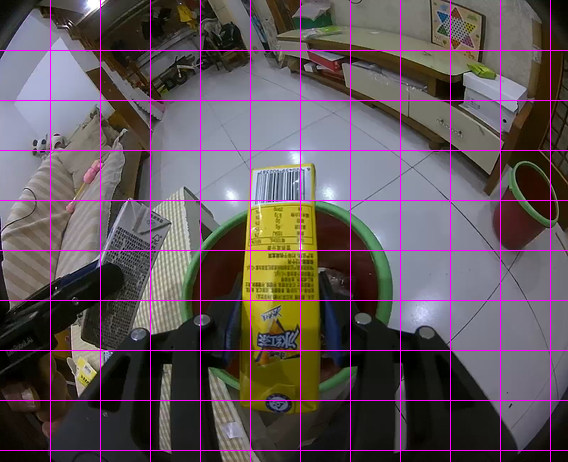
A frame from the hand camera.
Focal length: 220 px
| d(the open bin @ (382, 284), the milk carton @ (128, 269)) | 207 mm. |
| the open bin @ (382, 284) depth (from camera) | 184 mm. |
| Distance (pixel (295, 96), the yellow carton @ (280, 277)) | 1591 mm. |
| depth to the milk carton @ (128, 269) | 113 mm. |
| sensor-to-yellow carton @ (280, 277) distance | 95 mm. |
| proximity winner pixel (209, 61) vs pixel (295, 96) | Pixel (295, 96). |
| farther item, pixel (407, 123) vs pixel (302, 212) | Pixel (407, 123). |
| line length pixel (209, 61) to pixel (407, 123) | 3930 mm. |
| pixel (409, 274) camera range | 597 mm. |
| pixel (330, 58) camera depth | 991 mm. |
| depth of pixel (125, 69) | 2048 mm. |
